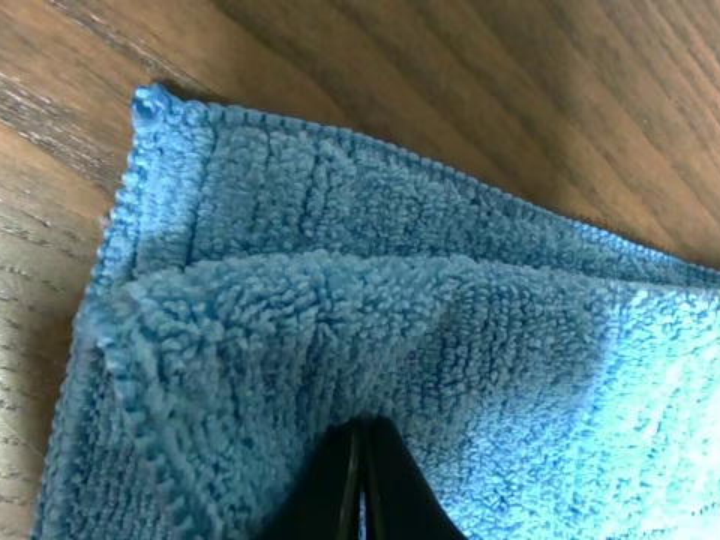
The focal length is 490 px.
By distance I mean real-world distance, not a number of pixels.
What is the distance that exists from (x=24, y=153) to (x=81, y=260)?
0.055 feet

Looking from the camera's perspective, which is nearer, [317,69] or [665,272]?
[317,69]

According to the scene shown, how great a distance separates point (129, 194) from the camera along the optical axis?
0.238ft

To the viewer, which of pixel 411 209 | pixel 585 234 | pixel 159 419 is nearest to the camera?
pixel 159 419

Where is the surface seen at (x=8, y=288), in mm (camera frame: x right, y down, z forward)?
(-52, 3, 71)

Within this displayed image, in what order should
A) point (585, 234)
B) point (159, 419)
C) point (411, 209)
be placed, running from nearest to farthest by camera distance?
point (159, 419) → point (411, 209) → point (585, 234)

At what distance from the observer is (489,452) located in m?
0.105

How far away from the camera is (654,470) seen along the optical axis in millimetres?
131

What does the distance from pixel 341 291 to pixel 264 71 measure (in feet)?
0.125

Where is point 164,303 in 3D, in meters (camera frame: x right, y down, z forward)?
(-0.028, 0.005, 0.070)

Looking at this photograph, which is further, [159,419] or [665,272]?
[665,272]

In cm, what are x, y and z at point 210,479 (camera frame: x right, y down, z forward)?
(-2.3, 3.2, 7.5)

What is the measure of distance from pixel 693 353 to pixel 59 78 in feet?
0.483

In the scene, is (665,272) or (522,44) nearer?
(522,44)

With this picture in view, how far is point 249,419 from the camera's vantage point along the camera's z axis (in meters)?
0.079

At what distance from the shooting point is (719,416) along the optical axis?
137 mm

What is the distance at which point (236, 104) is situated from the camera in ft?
0.257

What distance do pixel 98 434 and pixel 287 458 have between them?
30 mm

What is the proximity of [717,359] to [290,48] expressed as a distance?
0.132 m

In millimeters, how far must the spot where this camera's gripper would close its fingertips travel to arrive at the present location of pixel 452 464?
23

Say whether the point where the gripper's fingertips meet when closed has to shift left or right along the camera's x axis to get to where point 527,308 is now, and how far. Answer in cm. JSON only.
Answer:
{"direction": "right", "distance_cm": 3.5}

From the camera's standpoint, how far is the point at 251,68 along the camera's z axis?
78 mm

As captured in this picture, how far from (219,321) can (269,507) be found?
33 mm

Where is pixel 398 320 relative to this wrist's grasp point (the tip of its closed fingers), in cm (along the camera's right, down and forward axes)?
(0.8, -2.5, -0.9)

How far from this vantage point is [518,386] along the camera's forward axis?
103 mm

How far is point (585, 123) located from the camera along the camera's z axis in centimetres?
10.9

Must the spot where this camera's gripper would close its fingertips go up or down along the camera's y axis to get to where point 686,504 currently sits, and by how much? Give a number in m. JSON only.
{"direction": "down", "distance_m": 0.037}
